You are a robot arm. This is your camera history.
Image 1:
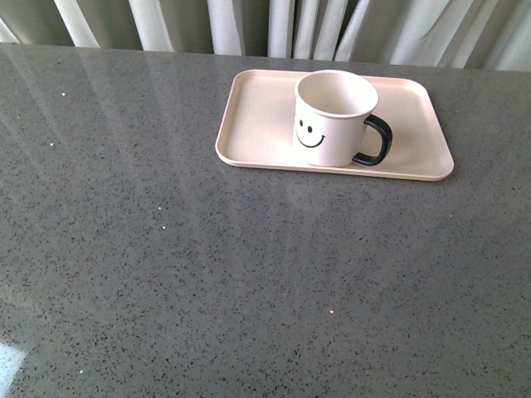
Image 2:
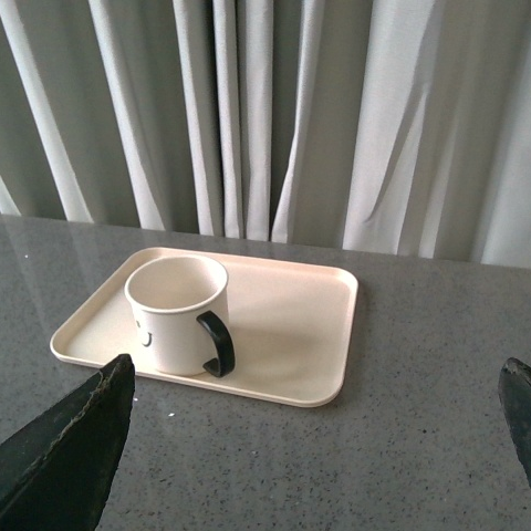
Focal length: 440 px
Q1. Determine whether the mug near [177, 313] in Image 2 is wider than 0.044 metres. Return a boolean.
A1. true

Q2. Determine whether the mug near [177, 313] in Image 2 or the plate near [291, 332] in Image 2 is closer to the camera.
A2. the mug

